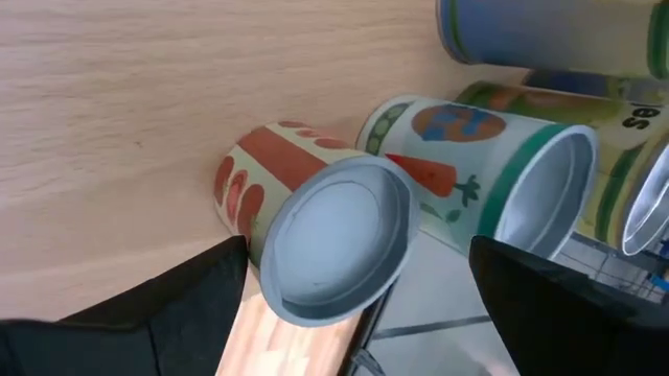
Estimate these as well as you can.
**Question:** What's the distance to the carrot-label can seen at <460, 188> from the camera position, in inches? Format: JSON
**Answer:** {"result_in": 4.9}

**Question:** The point at <384, 298> or the red-patterned can seen at <315, 224>: which one is farther away from the camera? Format: JSON
**Answer:** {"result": "point at <384, 298>"}

**Question:** Please report the distance between the lens and the point at <606, 232>. In inches, please. Format: JSON
**Answer:** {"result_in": 5.6}

**Question:** Report the depth value at the point at <44, 71>. In inches, please. Format: JSON
**Answer:** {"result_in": 4.0}

